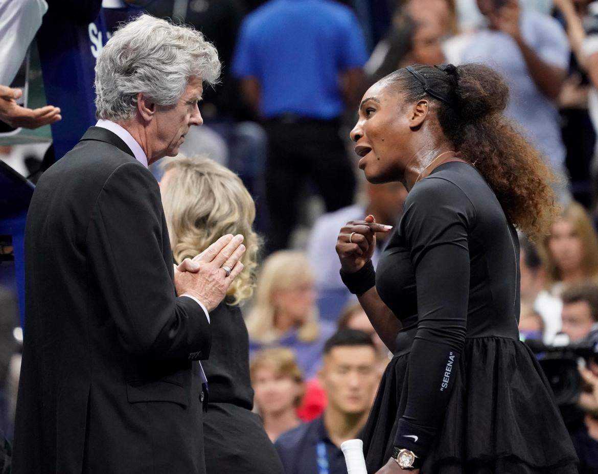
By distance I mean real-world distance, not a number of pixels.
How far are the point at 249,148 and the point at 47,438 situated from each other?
11094 mm

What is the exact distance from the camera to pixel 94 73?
7078 mm

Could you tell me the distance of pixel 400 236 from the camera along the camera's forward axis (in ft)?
19.2

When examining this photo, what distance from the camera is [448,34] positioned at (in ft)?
48.4

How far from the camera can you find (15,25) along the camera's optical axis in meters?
6.83

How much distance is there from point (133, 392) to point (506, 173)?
4.47 ft

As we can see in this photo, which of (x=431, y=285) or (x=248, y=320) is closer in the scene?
(x=431, y=285)

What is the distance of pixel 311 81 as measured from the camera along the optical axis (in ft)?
51.1

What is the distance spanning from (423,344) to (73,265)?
2.94 feet

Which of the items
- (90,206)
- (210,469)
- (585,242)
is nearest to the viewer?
(90,206)

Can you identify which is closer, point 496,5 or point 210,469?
point 210,469

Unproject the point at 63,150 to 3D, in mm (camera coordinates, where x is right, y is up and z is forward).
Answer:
(-810, 297, 7461)

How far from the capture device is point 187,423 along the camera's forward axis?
18.3 feet

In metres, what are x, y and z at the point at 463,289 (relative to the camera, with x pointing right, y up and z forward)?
(0.41, -0.13, 5.44)

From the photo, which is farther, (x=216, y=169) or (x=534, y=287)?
(x=534, y=287)

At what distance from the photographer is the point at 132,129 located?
5.77 metres

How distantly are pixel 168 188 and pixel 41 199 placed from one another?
68.3 inches

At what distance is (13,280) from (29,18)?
8214mm

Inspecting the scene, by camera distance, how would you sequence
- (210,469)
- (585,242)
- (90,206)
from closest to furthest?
(90,206) < (210,469) < (585,242)

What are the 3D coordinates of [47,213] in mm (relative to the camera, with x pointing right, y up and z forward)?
(-633, 58, 5469)

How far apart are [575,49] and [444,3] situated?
96 cm

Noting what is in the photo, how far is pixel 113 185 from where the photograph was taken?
17.5 feet

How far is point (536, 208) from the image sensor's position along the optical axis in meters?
6.21
